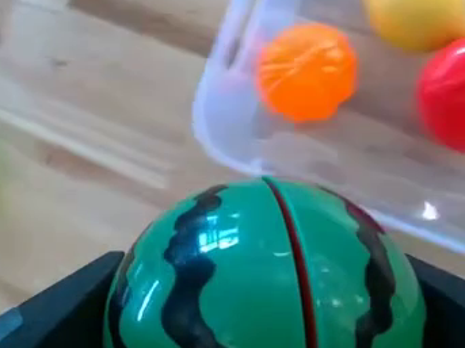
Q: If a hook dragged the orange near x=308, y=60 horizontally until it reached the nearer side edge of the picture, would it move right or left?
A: right
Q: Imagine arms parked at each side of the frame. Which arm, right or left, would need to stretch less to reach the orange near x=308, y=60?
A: right
